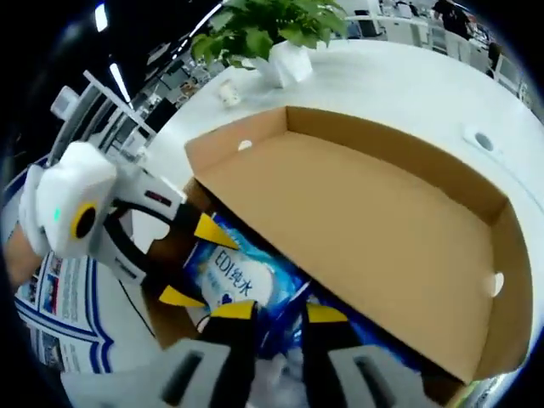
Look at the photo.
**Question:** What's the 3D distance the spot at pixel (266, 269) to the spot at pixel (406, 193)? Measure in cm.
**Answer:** 13.5 centimetres.

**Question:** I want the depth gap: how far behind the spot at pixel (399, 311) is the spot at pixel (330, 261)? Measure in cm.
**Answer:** 2.7 centimetres.

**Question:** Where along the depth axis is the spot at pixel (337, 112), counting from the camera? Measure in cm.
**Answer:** 17.1 centimetres.

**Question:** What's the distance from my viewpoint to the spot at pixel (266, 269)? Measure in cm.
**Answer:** 13.9 centimetres.

